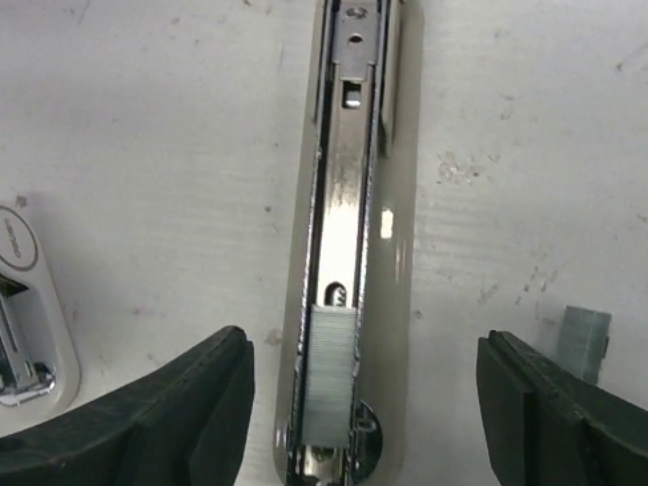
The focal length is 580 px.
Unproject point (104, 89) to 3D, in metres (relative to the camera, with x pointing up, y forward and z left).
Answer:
(0.049, 0.194, 0.070)

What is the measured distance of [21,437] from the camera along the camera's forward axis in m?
0.082

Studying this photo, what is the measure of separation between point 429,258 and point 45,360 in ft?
0.393

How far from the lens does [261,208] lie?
0.181 meters

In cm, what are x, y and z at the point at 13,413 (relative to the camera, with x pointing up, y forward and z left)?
(-5.4, 18.7, 9.7)

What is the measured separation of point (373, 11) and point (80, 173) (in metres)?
0.106

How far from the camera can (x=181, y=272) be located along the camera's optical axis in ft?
0.602

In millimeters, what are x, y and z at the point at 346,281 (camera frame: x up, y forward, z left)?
(-10, 146, -6)

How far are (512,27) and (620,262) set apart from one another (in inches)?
3.06

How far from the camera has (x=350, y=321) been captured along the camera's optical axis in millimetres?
144

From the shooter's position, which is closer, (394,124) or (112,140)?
(394,124)

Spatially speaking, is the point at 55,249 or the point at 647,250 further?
the point at 55,249

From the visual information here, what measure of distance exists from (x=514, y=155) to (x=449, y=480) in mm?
98

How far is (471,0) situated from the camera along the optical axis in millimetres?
176

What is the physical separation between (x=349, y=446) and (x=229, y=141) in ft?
0.327

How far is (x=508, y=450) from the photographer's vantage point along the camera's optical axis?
114 mm

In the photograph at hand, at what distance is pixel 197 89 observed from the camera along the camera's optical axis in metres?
0.189

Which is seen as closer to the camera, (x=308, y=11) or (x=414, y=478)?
(x=414, y=478)

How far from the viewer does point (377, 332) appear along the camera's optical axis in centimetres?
17.0

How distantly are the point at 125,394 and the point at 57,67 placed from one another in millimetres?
139

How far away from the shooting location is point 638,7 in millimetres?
167
